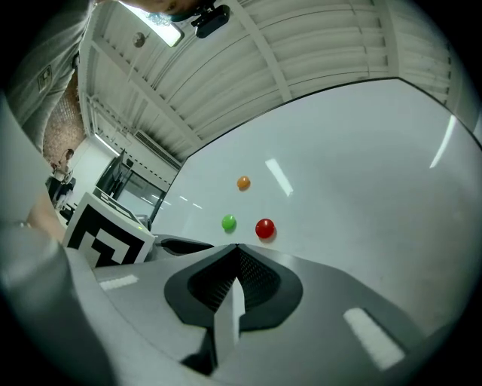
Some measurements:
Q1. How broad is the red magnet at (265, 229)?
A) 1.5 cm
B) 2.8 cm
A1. B) 2.8 cm

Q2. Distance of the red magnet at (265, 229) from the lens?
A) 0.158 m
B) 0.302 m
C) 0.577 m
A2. A) 0.158 m

